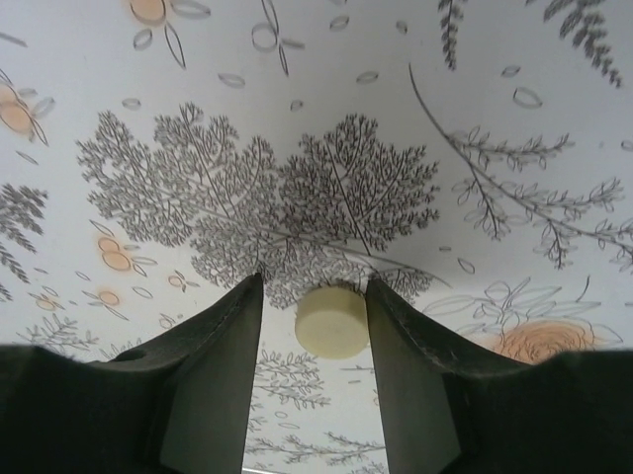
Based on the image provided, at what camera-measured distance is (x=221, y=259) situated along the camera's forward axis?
5.88 inches

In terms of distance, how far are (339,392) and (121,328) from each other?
10.9cm

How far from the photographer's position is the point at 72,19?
0.105 meters

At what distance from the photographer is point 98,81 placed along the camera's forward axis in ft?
0.375

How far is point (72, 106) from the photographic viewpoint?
119mm

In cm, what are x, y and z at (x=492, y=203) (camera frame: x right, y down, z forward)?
(5.6, -1.0, 12.4)

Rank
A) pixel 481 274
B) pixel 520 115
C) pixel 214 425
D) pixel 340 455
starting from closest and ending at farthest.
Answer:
pixel 214 425, pixel 520 115, pixel 481 274, pixel 340 455

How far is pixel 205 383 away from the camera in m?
0.073

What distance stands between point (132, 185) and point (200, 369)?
0.087m

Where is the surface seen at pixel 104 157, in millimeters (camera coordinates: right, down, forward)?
(-71, -26, 129)

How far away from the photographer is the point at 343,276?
148mm

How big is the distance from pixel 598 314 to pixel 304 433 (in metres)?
0.157

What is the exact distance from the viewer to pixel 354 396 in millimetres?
192

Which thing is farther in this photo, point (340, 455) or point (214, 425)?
point (340, 455)

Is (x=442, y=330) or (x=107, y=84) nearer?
(x=442, y=330)

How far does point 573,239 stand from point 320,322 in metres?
0.092

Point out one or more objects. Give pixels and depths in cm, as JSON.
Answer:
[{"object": "pale yellow cap", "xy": [332, 321], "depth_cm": 14.8}, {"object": "table", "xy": [326, 118], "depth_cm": 11.4}]

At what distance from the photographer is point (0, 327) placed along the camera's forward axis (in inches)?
7.45
